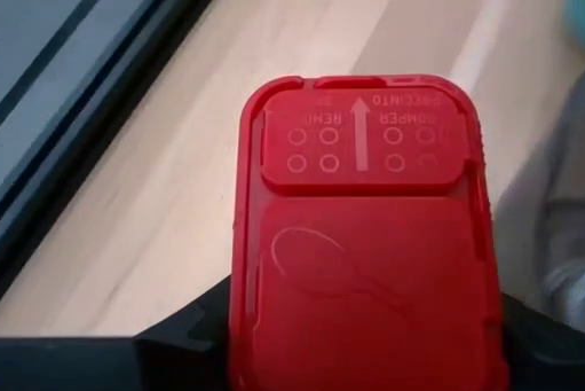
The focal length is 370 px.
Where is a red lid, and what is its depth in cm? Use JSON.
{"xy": [366, 294], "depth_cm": 6.2}
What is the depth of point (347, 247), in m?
0.06
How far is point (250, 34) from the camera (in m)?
0.21
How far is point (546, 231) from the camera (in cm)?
15.7
